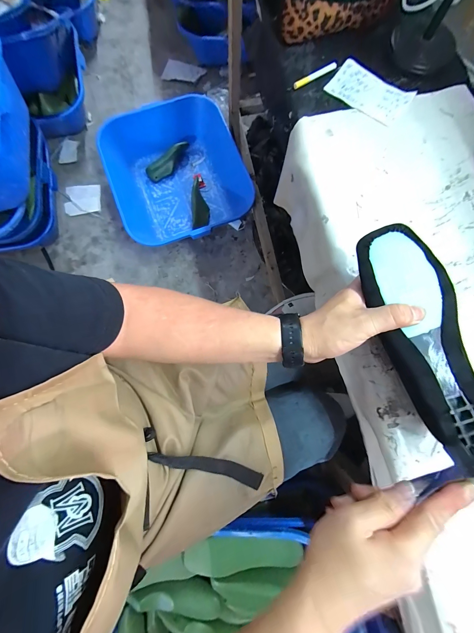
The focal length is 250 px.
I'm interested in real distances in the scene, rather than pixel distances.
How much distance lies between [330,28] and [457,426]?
24.39 inches

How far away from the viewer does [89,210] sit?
111.2cm

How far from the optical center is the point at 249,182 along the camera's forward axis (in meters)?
1.092

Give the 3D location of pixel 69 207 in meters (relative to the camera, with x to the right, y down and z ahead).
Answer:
(-0.759, -0.492, 1.128)

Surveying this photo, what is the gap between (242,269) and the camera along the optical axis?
3.630 feet

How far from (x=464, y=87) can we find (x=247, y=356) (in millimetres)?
578

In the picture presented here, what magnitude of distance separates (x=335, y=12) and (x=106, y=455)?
69.9 cm

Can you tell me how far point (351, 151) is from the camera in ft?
1.251

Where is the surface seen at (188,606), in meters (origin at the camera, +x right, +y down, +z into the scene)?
(-0.102, 0.607, 0.523)

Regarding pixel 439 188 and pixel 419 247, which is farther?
pixel 439 188

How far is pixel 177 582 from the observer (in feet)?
1.757

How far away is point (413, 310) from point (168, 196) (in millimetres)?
1160

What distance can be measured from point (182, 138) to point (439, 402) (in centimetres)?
136.9

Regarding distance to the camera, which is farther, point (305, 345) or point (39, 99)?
point (39, 99)

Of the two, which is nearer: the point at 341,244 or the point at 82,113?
the point at 341,244

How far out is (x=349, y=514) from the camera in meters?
0.227

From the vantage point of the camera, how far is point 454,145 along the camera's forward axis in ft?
1.290

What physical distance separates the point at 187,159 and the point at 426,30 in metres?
0.974

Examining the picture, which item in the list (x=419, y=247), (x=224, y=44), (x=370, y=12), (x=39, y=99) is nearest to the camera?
(x=419, y=247)

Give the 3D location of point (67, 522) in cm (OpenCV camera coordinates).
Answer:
(-13.5, 16.4, 19.8)

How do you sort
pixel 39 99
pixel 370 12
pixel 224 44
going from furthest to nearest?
pixel 224 44 > pixel 39 99 > pixel 370 12

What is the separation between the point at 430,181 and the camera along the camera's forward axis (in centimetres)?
38.0

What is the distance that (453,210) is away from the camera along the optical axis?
375 millimetres
